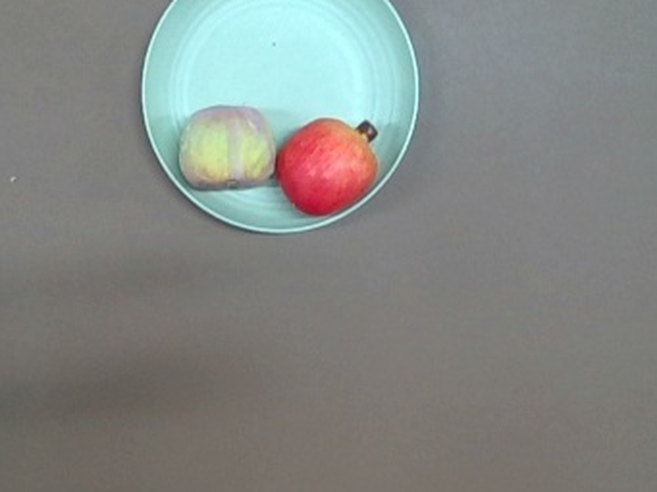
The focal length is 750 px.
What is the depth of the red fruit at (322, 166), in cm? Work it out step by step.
Actual size ≈ 7.8 cm
Opposite edges: (276, 166), (376, 166)
Size in the image = 376 - 276 = 100 px
Depth = focal length · actual size / size in the image = 750 · 7.8 / 100 = 58.5 cm
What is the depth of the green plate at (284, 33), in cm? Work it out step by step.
Actual size ≈ 22.6 cm
Opposite edges: (141, 90), (417, 90)
Size in the image = 417 - 141 = 276 px
Depth = focal length · actual size / size in the image = 750 · 22.6 / 276 = 61.4 cm
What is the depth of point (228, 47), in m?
0.617
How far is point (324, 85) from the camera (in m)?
0.622
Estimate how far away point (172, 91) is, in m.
0.619
